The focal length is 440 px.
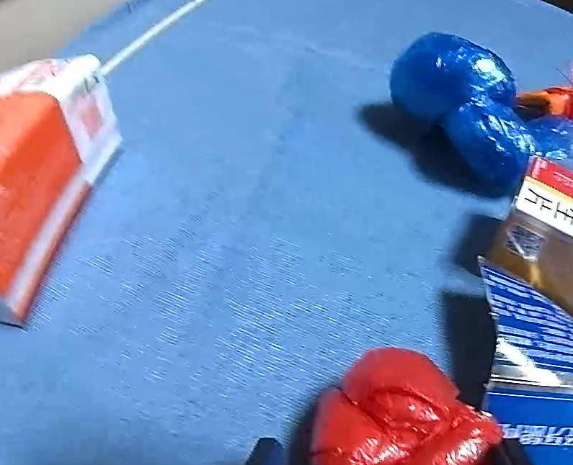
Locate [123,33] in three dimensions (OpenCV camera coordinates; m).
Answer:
(-0.169, -0.204, 0.391)

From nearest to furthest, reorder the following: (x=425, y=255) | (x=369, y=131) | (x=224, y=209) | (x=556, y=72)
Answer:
(x=425, y=255) < (x=224, y=209) < (x=369, y=131) < (x=556, y=72)

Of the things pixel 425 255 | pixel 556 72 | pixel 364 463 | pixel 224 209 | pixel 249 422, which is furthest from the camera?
pixel 556 72

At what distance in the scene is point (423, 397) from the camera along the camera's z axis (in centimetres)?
11.4

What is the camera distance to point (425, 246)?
7.90 inches

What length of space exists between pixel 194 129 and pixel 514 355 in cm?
21.9

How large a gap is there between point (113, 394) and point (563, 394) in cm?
17.2

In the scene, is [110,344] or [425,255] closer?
[110,344]

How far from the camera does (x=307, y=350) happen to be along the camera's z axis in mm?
169

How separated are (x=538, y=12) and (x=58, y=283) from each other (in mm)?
595

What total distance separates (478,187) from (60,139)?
0.719 ft

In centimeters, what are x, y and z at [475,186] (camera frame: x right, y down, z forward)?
(10.2, -2.9, 22.9)

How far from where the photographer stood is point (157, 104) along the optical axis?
295 millimetres

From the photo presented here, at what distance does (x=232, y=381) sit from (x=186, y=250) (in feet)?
0.23

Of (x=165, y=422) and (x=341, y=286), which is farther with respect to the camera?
(x=341, y=286)

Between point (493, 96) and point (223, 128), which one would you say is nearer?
point (493, 96)

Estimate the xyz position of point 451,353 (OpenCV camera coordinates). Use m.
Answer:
(0.066, 0.048, 0.164)

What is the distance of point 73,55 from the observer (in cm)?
37.5

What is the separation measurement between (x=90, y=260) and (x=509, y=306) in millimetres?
192

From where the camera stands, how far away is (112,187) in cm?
24.0

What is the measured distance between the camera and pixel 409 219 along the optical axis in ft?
0.70

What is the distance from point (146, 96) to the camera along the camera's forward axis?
304mm

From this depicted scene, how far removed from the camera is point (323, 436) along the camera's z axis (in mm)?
118
